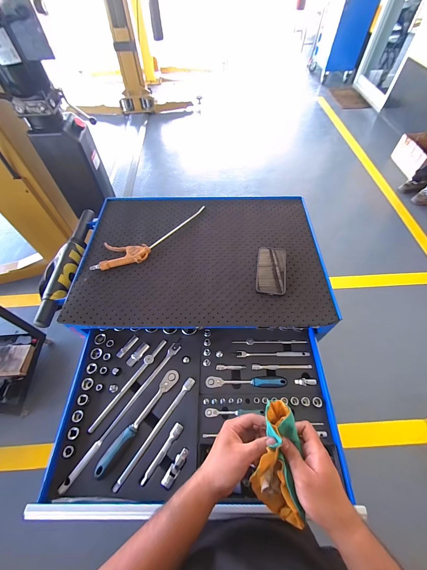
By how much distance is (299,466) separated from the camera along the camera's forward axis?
1.127 ft

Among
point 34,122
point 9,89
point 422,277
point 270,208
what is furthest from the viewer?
point 422,277

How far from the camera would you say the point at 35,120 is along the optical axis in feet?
3.20

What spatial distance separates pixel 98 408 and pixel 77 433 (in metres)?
0.06

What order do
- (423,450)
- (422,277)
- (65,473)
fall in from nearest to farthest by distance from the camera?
1. (65,473)
2. (423,450)
3. (422,277)

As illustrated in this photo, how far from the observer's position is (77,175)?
3.526ft

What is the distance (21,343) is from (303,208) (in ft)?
5.86

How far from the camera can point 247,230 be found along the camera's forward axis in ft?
2.41

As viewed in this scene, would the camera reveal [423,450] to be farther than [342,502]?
Yes

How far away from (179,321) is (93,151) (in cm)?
102.1

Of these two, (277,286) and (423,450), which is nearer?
(277,286)

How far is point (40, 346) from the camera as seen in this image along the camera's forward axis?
4.915 ft

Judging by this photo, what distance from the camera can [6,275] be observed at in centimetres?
181.8

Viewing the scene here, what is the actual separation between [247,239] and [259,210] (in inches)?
5.68

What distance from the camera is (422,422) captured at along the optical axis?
4.283 feet

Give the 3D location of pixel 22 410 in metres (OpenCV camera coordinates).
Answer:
(-1.108, 0.723, 1.372)

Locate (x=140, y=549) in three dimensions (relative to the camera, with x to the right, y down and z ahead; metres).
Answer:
(-0.100, 0.361, 0.324)

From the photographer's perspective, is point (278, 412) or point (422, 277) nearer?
point (278, 412)

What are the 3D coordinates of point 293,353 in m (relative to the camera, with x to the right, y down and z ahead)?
(0.206, 0.176, 0.612)

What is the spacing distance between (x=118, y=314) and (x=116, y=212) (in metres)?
0.40

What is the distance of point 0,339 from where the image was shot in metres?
1.52

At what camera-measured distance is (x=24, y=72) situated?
852 millimetres

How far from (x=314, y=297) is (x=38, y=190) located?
4.360ft
